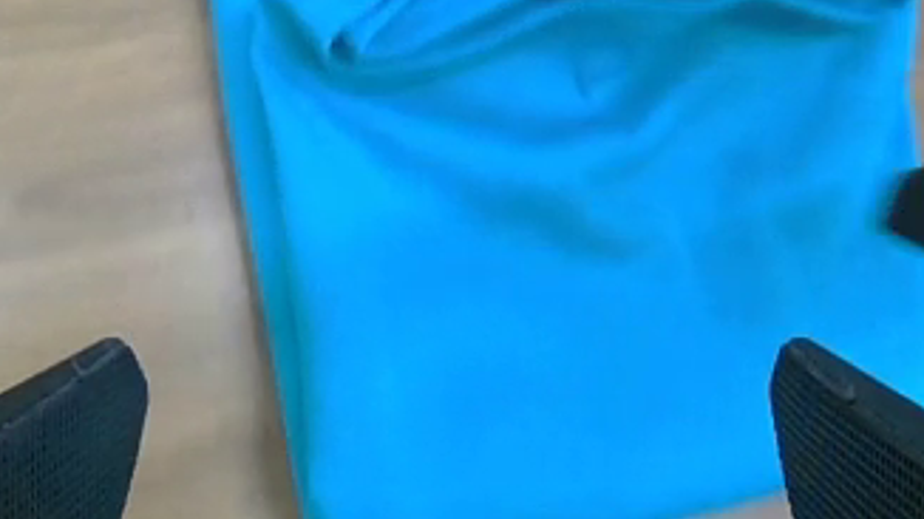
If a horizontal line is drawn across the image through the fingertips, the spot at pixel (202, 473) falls below it.
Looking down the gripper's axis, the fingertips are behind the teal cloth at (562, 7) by 15.8 centimeters.
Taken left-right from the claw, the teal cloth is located 2.4 centimeters right.
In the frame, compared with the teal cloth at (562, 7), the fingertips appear lower.
